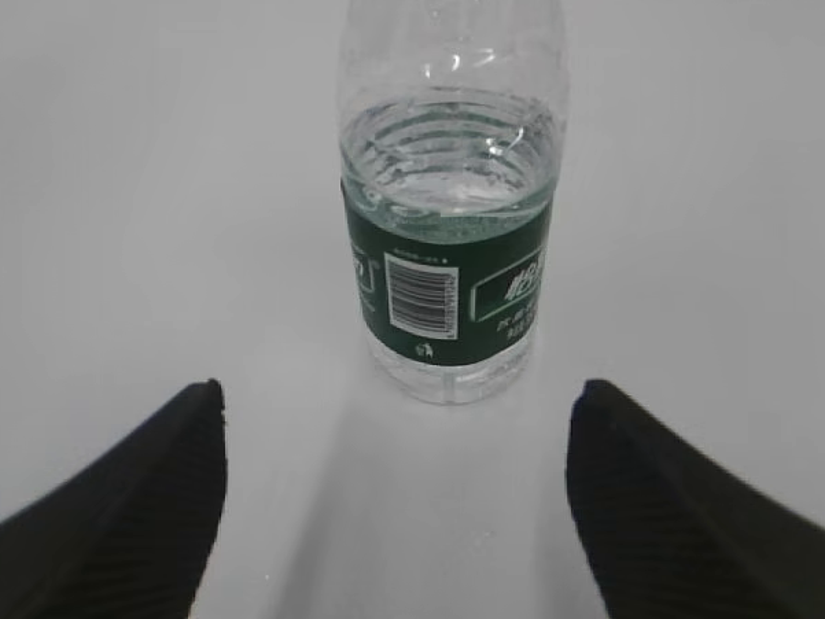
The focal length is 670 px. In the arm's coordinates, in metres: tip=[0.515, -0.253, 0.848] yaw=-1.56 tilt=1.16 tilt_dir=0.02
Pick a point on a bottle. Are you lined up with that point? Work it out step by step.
Bottle: pixel (452, 207)
Spot straight below the gripper: (399, 576)
Error right in the picture: about 0.015 m
Error up in the picture: about 0.060 m
Picture right, in the arm's axes = (cos(yaw), sin(yaw)) = (cos(-1.56), sin(-1.56)) = (0.011, -1.000)
Picture up, in the arm's axes = (-sin(yaw), cos(yaw)) = (1.000, 0.011)
Move = error right * picture right + error up * picture up = 0.015 * (0.011, -1.000) + 0.060 * (1.000, 0.011) = (0.060, -0.014) m
New position = tip + move = (0.515, -0.253) + (0.060, -0.014) = (0.575, -0.267) m
Length of the move = sqrt(0.060^2 + (-0.014)^2) = 0.062 m
Lined up (within 0.02 m)? 0.062 >= 0.02, so no
